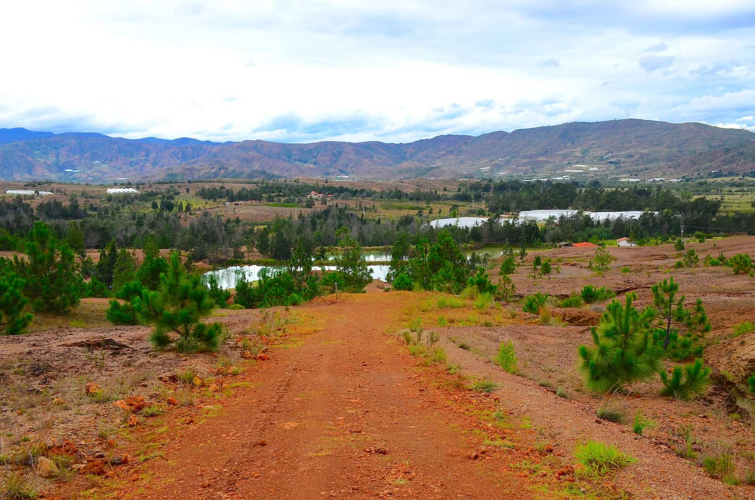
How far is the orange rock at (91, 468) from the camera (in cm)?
504.3
